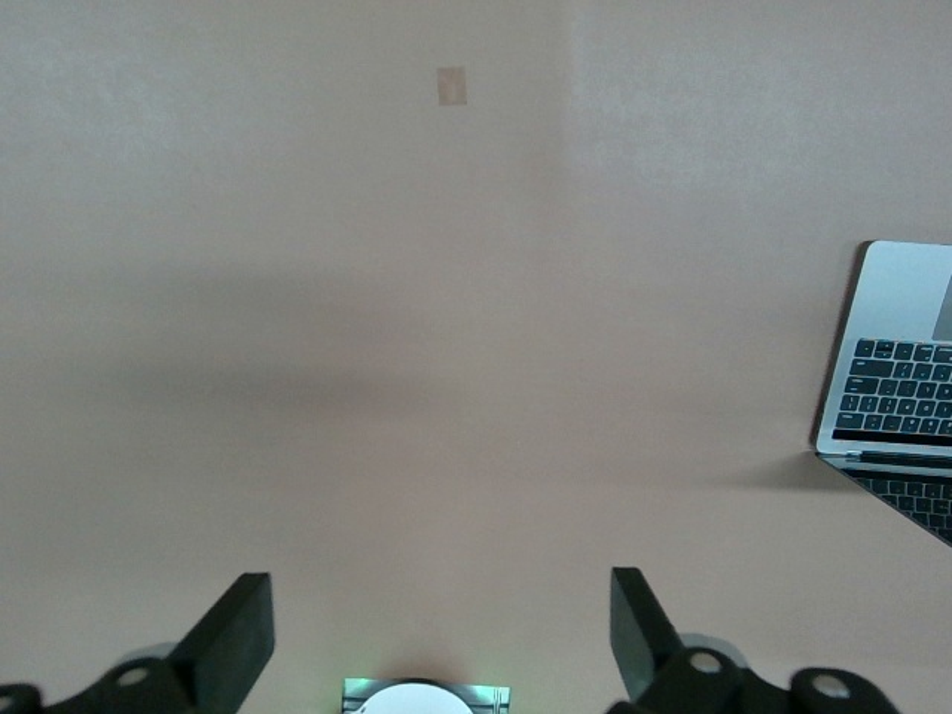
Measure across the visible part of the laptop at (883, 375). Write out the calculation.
True size ≈ 22.9 cm
Edges: (883, 241), (883, 500)
Size in the image = 500 - 241 = 259 px
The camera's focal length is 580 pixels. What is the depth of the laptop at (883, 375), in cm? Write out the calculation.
Depth = focal length * true size / size in the image = 580 * 22.9 / 259 = 51.3 cm
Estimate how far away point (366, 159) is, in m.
0.50
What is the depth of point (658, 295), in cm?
53.4
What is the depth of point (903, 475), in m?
0.54
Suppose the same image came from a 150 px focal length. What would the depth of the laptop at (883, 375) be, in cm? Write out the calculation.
Depth = focal length * true size / size in the image = 150 * 22.9 / 259 = 13.3 cm
